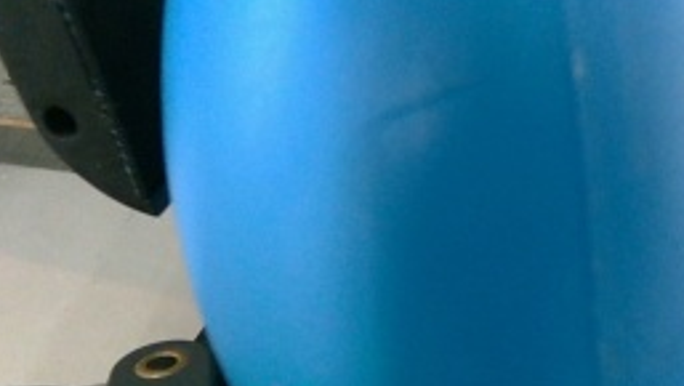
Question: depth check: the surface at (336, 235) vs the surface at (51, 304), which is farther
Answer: The surface at (51, 304).

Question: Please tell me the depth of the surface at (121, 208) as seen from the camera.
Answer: ~131.4 centimetres.

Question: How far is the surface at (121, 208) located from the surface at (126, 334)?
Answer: ~31.9 centimetres.

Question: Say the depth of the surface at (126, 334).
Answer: ~110.1 centimetres.

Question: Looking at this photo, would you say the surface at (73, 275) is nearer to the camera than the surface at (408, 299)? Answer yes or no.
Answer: No.

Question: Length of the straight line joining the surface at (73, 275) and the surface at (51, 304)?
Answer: ~6.8 centimetres.

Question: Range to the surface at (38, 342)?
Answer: ~111.7 centimetres.

